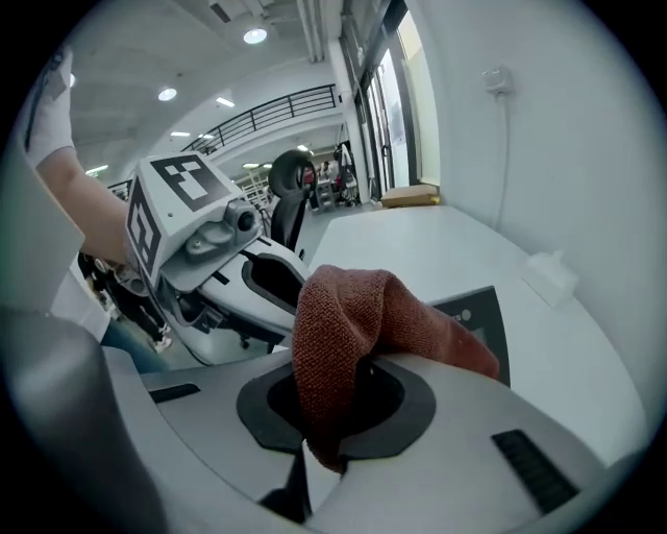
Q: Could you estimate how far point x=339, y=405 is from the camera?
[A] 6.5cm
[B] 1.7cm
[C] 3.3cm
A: A
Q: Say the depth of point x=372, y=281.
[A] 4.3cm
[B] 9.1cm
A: B
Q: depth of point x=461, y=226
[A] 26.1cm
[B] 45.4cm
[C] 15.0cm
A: B
